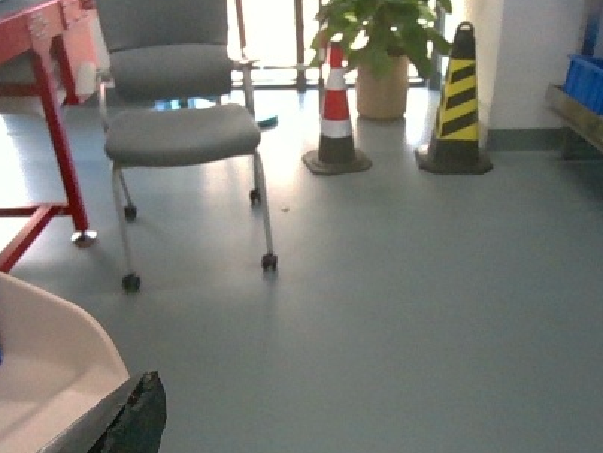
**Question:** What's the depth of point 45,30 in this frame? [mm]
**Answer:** Approx. 1970 millimetres

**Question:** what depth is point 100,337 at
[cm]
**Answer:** Approx. 26.5 centimetres

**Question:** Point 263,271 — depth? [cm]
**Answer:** Approx. 195.0 centimetres

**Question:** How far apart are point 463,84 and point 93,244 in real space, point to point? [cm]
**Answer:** Approx. 157.2 centimetres

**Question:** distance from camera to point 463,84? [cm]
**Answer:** Approx. 244.7 centimetres

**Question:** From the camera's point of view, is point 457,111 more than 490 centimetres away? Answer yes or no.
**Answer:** No

